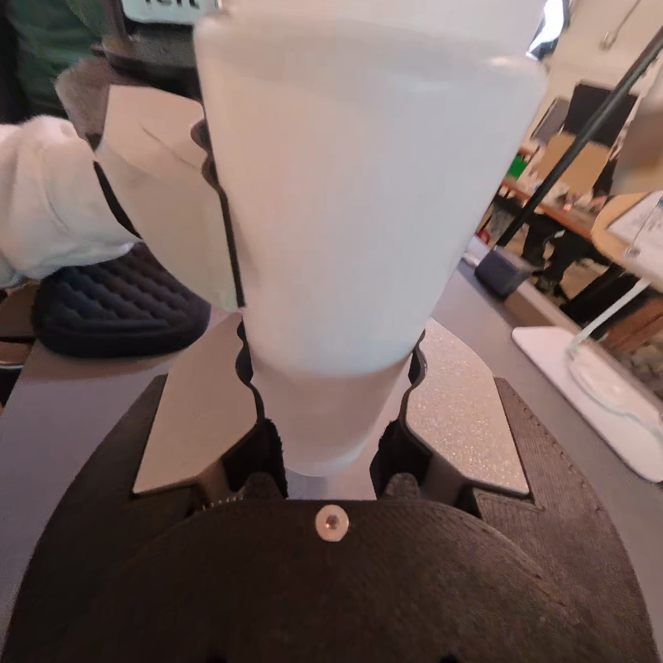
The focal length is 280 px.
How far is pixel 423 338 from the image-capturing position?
106 mm

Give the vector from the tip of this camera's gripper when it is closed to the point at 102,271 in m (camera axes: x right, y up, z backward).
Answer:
(-0.202, 0.045, -0.103)

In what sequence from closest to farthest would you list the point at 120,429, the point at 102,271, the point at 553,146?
the point at 120,429
the point at 102,271
the point at 553,146

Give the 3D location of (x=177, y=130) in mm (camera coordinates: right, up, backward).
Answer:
(-44, 57, -79)

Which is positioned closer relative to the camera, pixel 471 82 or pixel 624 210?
pixel 471 82

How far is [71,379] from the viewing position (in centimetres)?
19.8

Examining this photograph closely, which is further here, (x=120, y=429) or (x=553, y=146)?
(x=553, y=146)

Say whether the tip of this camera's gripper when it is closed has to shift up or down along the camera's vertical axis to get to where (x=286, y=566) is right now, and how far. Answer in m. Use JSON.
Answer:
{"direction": "down", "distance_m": 0.046}

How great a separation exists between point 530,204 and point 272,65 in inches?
67.89

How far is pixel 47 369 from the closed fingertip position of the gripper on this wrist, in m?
0.211

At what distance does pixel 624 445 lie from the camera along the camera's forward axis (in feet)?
1.069

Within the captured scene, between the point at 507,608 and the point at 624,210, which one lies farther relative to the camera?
the point at 624,210

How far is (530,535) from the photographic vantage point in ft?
0.172

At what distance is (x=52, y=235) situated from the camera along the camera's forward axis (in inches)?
7.74

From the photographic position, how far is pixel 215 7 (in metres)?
0.124

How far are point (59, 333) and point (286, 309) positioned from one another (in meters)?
0.224

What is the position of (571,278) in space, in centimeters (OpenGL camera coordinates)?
(232.6, 51.3, -269.4)

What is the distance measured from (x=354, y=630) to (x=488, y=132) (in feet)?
0.269

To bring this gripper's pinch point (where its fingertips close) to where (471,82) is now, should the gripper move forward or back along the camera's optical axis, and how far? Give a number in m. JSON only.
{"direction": "back", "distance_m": 0.101}

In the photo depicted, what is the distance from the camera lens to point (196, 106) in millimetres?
92

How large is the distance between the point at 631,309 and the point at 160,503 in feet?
7.239

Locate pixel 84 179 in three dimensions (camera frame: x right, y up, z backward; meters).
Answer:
(-0.152, 0.094, -0.171)

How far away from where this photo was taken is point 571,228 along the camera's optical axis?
1.462 m

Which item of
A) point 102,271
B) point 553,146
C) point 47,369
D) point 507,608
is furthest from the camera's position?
point 553,146

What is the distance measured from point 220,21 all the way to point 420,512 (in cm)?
9.0

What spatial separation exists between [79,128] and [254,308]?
6.3 centimetres

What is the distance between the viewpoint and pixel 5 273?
0.701 ft
